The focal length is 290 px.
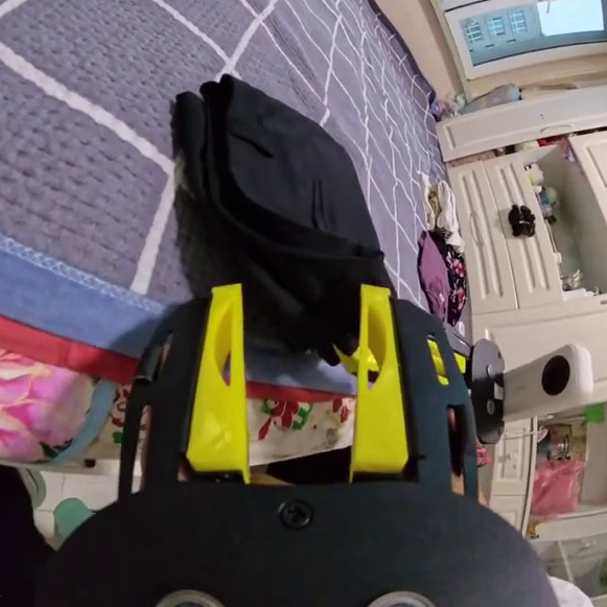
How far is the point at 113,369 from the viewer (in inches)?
6.32

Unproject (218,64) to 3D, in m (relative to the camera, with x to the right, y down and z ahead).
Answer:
(-0.096, -0.268, 0.256)

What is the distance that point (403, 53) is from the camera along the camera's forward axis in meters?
1.626

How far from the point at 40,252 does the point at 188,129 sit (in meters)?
0.150

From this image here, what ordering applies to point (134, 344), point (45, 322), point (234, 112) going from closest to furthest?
point (45, 322) < point (134, 344) < point (234, 112)

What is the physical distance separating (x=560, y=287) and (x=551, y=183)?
44.17 inches

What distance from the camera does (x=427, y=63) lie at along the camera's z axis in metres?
1.687

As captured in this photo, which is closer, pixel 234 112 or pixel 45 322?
pixel 45 322

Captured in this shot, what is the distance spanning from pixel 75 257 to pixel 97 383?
79mm

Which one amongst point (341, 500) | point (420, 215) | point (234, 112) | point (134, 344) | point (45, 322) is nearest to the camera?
point (341, 500)

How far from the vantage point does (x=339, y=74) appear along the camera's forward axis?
1.931ft

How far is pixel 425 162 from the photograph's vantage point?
1.460 m

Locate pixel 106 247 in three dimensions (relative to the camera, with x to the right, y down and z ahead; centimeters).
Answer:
(-12.6, -3.4, 16.0)

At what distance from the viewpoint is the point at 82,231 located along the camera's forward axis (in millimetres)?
146

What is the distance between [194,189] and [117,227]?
7.1cm

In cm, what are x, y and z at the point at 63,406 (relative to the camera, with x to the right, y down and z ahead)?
(-14.3, 6.4, 13.4)

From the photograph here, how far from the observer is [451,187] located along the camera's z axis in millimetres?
1817

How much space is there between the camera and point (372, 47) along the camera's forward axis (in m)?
1.039

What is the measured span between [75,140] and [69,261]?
0.082 meters

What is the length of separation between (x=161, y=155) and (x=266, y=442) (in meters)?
0.304

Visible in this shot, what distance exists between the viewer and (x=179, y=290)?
208 mm

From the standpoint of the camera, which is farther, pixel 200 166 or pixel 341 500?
pixel 200 166

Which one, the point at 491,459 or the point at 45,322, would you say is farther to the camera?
the point at 491,459
